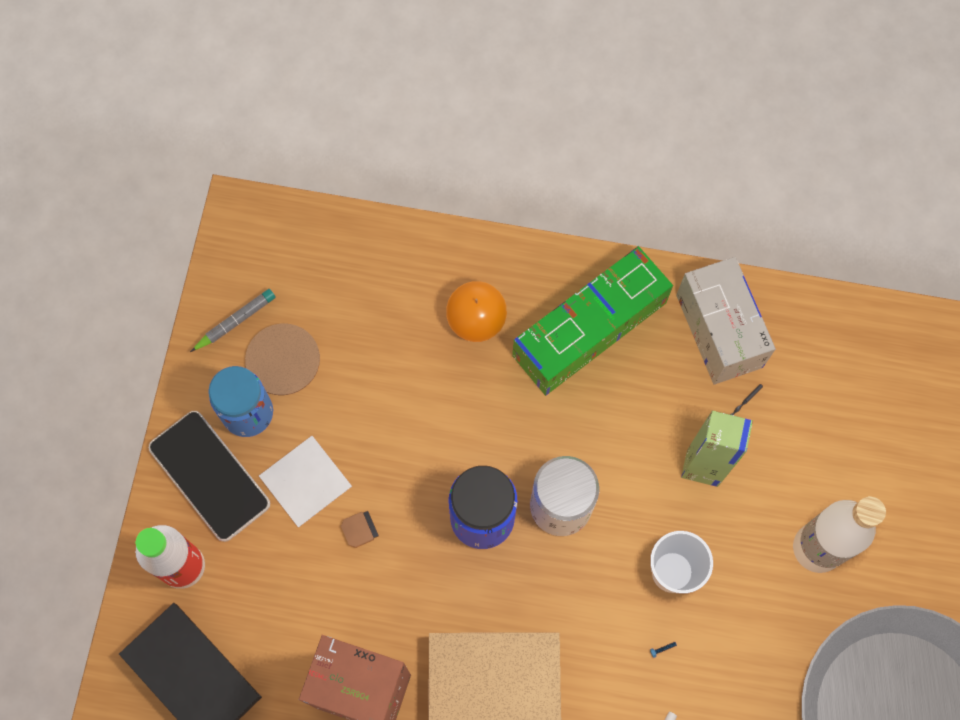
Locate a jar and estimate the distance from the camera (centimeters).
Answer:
(240, 401), 159.6 centimeters

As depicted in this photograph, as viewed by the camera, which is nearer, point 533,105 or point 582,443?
point 582,443

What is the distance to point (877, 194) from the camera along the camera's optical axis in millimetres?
2592

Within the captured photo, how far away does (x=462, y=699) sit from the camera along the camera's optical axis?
156.3cm

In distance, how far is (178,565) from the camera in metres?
1.529

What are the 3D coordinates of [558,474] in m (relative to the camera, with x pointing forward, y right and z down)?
(1.567, 0.088, 0.129)

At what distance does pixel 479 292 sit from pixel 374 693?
0.501m

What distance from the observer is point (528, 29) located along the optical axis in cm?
269.1

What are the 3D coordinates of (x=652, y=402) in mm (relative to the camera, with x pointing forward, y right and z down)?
(1705, 211, 52)

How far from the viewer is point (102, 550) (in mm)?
2395

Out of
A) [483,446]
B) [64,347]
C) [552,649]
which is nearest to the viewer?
[552,649]

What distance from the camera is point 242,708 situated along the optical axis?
157.7 cm

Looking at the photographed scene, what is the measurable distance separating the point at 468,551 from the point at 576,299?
0.327m

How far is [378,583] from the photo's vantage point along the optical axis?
1.640 m

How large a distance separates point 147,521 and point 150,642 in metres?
0.147

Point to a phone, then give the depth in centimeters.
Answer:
[209,476], 166.9 centimeters

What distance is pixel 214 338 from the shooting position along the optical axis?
1.715 m

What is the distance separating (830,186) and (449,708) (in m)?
1.433

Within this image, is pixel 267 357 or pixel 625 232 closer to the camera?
pixel 267 357
